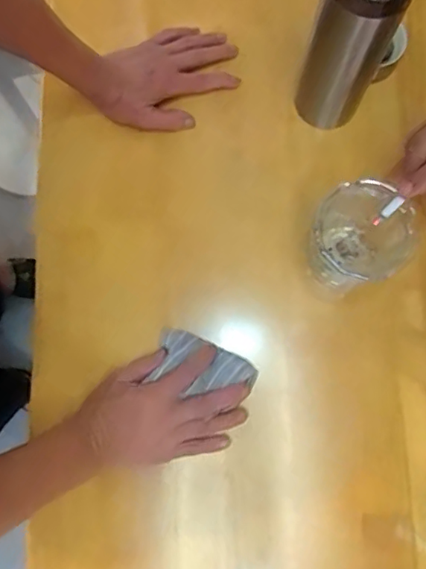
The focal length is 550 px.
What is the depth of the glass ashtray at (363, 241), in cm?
55.9
